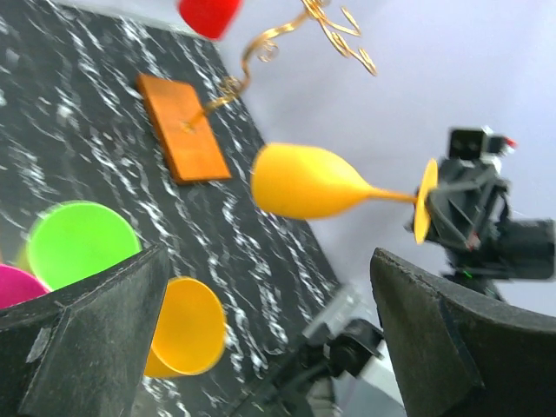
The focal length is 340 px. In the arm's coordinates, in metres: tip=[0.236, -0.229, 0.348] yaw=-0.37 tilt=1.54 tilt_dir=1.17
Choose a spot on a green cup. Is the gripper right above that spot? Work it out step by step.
Green cup: pixel (82, 238)
Spot straight below the gripper: (25, 371)
Gap right in the image ≈ -0.030 m (measured in the arm's xy plane; from this camera angle, the point appears right of the landing spot)
Gap up in the image ≈ 0.082 m
Image right, in the arm's axes = (cos(yaw), sin(yaw)) = (cos(-0.37), sin(-0.37)) = (0.932, -0.362)
Image up, in the arm's axes = (-sin(yaw), cos(yaw)) = (0.362, 0.932)
Move = gap right · image right + gap up · image up = -0.030 · (0.932, -0.362) + 0.082 · (0.362, 0.932) = (0.002, 0.087) m
Goal = tip + move = (0.236, -0.229) + (0.002, 0.087) = (0.238, -0.142) m
Distance to move = √(0.002² + 0.087²) = 0.087 m
Lined up (within 0.02 m)? 0.087 ≥ 0.02, so no
